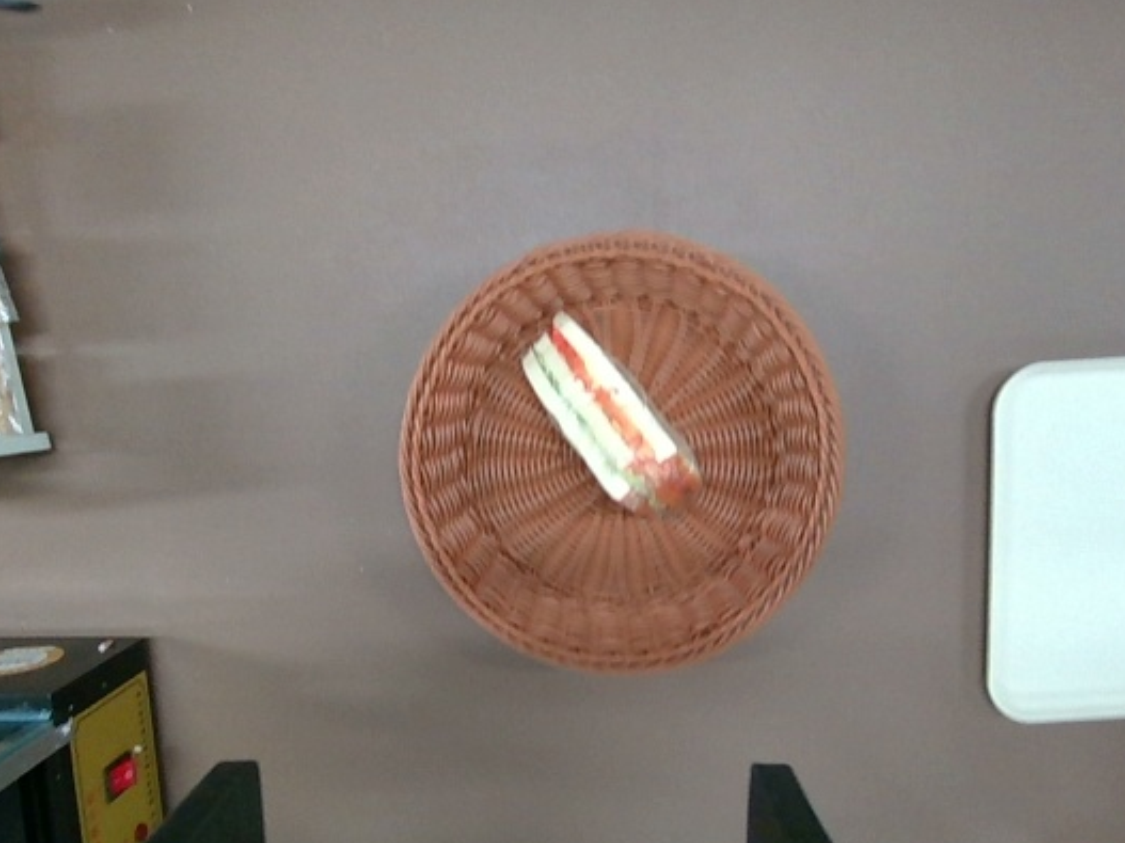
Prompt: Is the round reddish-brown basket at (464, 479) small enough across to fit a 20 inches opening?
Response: Yes.

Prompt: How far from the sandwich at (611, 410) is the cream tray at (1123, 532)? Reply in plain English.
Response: About 15.7 inches.

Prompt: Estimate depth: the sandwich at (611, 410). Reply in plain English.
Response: Maybe 19.6 inches.

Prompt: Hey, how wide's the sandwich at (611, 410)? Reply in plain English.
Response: Something like 2.1 inches.

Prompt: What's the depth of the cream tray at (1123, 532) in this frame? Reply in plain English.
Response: Somewhere near 23.5 inches.

